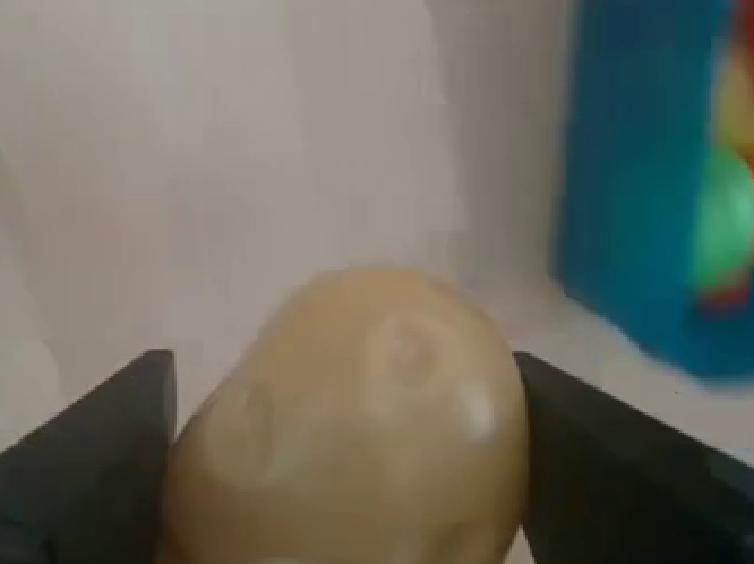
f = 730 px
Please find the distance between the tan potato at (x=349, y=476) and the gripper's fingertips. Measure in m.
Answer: 0.027 m
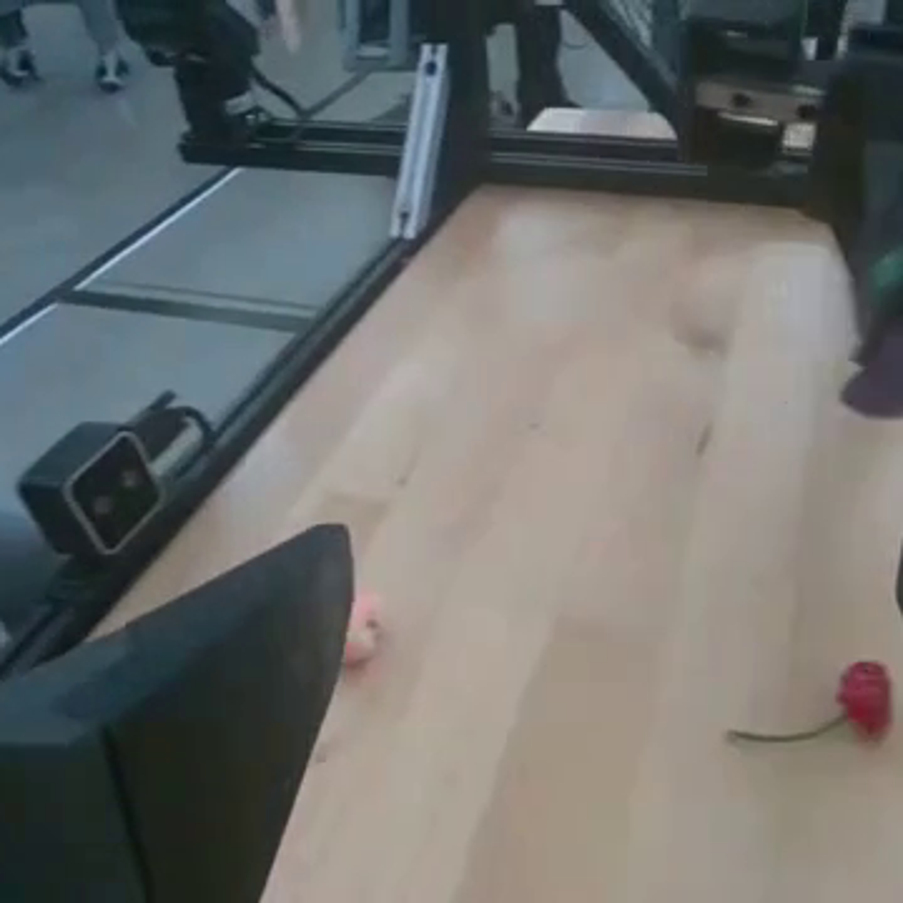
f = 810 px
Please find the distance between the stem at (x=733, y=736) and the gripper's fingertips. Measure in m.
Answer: 0.210 m
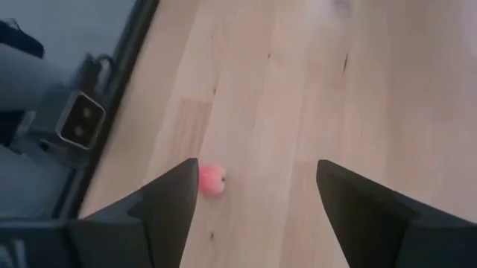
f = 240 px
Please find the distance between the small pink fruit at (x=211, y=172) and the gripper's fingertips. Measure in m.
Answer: 0.112 m
